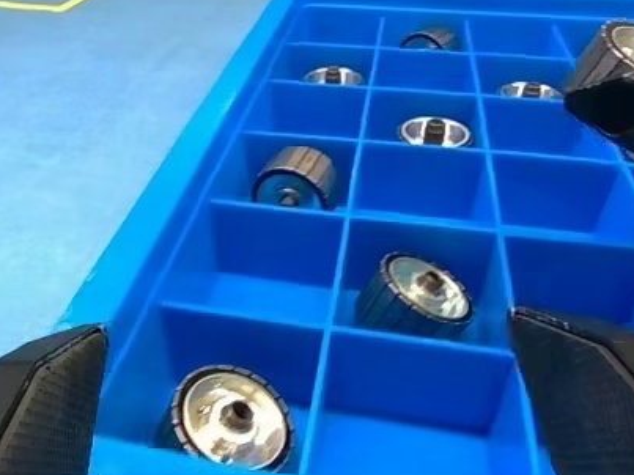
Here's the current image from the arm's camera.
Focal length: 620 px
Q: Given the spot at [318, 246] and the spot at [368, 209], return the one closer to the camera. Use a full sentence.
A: When the spot at [318, 246] and the spot at [368, 209] are compared by distance to the camera, the closer is the spot at [318, 246].
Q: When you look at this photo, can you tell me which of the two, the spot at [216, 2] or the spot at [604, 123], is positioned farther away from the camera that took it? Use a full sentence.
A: Comparing the spot at [604, 123] and the spot at [216, 2], the more distant object is the spot at [216, 2].
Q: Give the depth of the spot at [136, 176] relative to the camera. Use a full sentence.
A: The spot at [136, 176] appears at a camera distance of 31.3 centimeters.
